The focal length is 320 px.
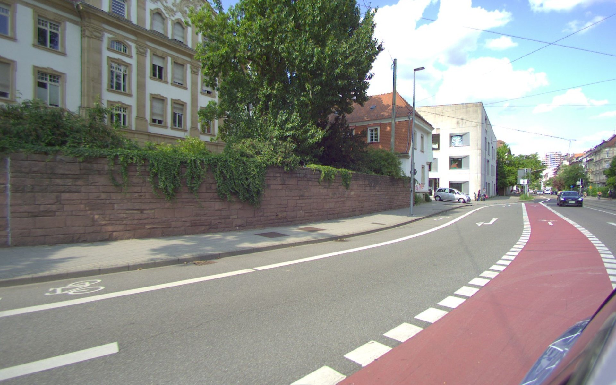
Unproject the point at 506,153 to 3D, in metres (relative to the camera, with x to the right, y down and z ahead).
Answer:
(47.40, -7.96, 74.63)

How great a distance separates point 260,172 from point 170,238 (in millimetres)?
3867

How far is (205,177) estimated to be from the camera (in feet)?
34.2

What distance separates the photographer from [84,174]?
859cm

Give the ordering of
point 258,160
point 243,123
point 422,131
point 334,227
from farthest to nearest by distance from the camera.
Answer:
point 422,131 > point 243,123 > point 334,227 > point 258,160

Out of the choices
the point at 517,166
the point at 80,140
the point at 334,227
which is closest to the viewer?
the point at 80,140

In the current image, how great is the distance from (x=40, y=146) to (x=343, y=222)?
35.5 ft

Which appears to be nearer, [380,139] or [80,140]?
[80,140]

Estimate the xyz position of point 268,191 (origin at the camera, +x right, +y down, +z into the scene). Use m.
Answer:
(-1.37, 0.10, 12.30)

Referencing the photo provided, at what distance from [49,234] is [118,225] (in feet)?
5.10

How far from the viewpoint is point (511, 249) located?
28.1 feet

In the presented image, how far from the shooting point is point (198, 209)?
1046 cm

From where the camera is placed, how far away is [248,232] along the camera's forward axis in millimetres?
10852

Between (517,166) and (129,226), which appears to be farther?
(517,166)

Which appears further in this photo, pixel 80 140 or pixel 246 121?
pixel 246 121

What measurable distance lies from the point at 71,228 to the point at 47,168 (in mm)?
1611

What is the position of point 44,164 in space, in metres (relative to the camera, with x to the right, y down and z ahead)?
(-6.64, -0.60, 8.14)

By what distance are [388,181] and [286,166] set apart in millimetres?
11328

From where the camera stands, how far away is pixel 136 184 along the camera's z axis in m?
9.32

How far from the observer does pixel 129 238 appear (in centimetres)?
918

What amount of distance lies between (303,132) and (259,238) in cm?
883

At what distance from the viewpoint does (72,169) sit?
8440mm

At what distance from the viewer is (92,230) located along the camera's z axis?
869cm
